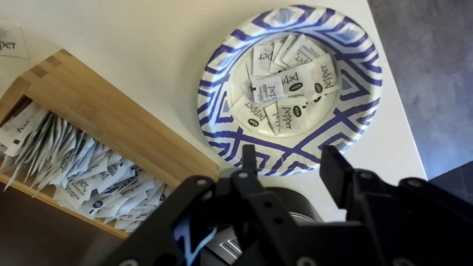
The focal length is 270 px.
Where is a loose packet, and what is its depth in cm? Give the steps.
Position in the image: (13, 41)
Endpoints: (14, 24), (14, 57)
Apparent span = 57 - 24 = 33 px
Physical span ~ 2.5 cm
Depth = focal length * physical span / apparent span = 270 * 2.5 / 33 = 20.5 cm
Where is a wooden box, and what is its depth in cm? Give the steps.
Position in the image: (122, 122)
Endpoints: (14, 81), (189, 143)
Apparent span = sqrt((189 - 14)**2 + (143 - 81)**2) = 186 px
Physical span ~ 14.1 cm
Depth = focal length * physical span / apparent span = 270 * 14.1 / 186 = 20.5 cm
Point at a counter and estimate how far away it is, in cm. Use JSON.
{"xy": [148, 44], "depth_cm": 21.6}
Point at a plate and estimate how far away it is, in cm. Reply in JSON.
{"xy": [360, 85], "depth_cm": 22.1}
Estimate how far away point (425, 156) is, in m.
1.394
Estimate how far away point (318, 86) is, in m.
0.241
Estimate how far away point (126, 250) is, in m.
0.081
